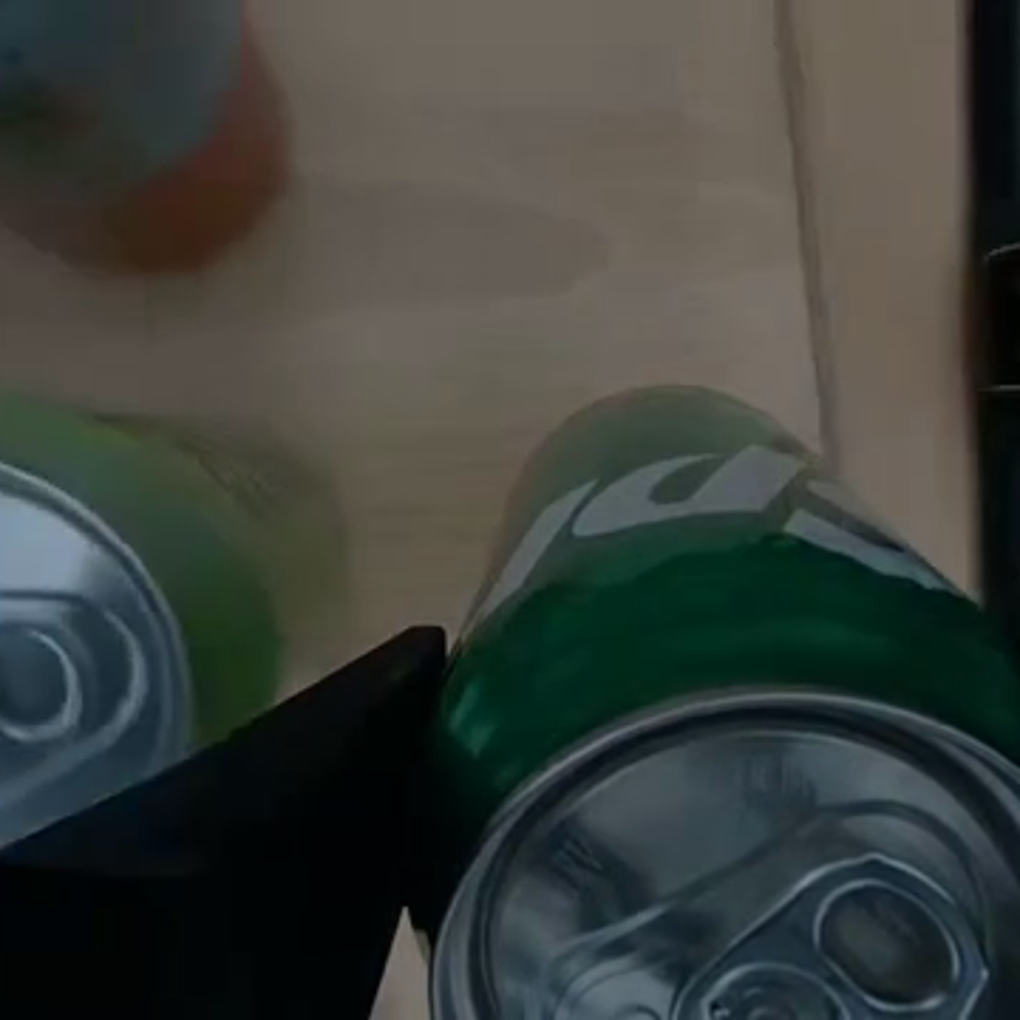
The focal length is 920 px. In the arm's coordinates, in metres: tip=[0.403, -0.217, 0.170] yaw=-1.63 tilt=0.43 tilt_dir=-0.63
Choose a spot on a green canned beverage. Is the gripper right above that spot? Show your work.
Green canned beverage: pixel (721, 593)
Spot straight below the gripper: (728, 678)
Offset right in the picture ~ -0.011 m
Offset up in the picture ~ 0.012 m
Picture right, in the arm's axes = (cos(yaw), sin(yaw)) = (cos(-1.63), sin(-1.63)) = (-0.059, -0.998)
Picture up, in the arm's axes = (-sin(yaw), cos(yaw)) = (0.998, -0.059)
Move = offset right * picture right + offset up * picture up = -0.011 * (-0.059, -0.998) + 0.012 * (0.998, -0.059) = (0.013, 0.010) m
Target = tip + move = (0.403, -0.217) + (0.013, 0.010) = (0.416, -0.207) m
Distance to move = sqrt(0.013**2 + 0.010**2) = 0.016 m
Lined up (within 0.02 m)? 0.016 < 0.02, so yes
